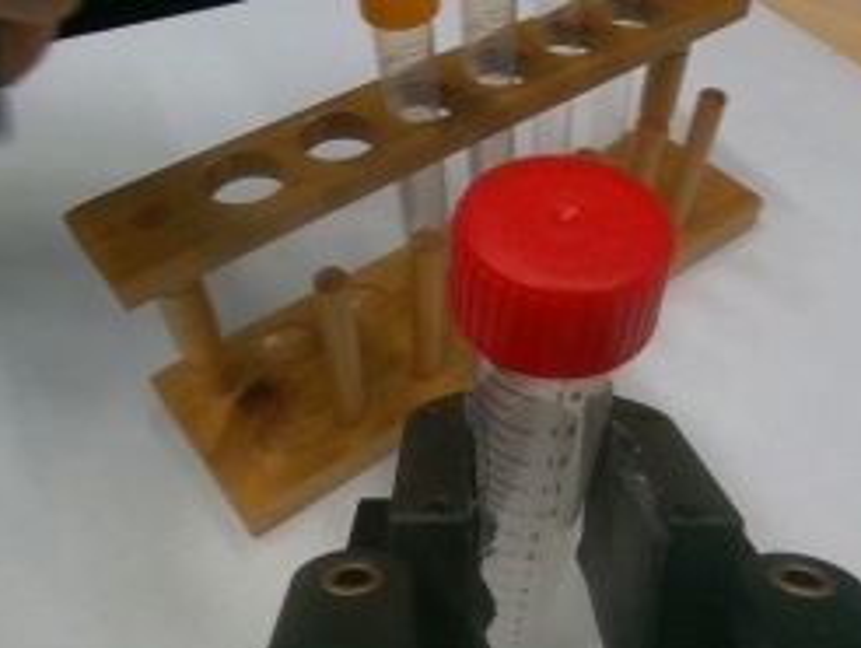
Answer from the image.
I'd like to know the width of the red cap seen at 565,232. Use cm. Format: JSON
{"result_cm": 1.6}
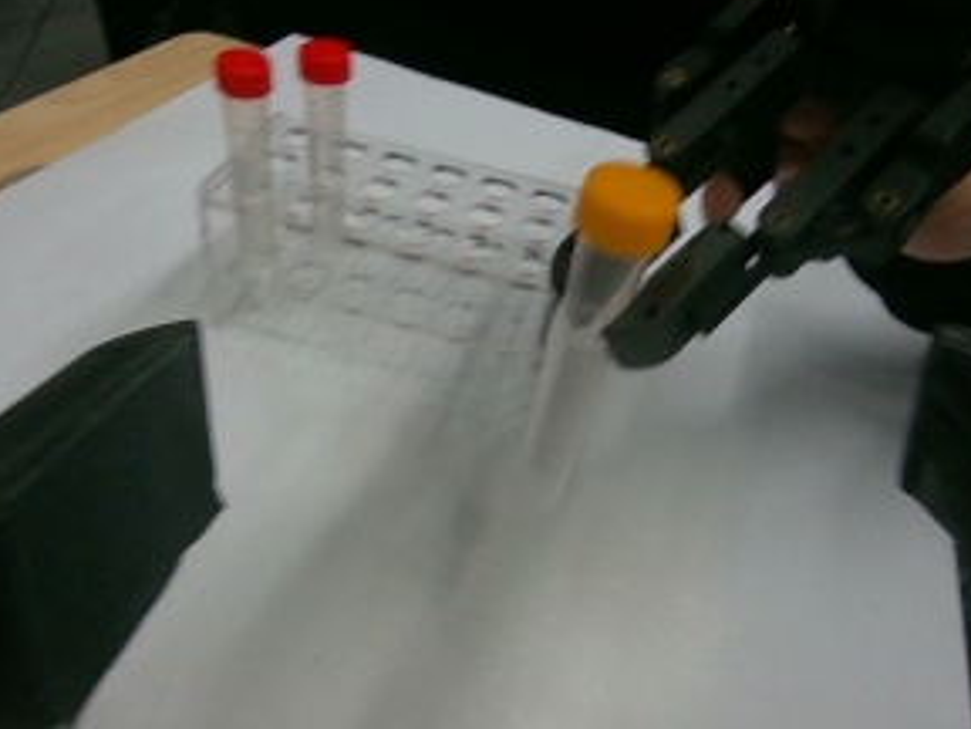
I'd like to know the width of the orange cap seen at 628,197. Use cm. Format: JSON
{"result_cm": 2.0}
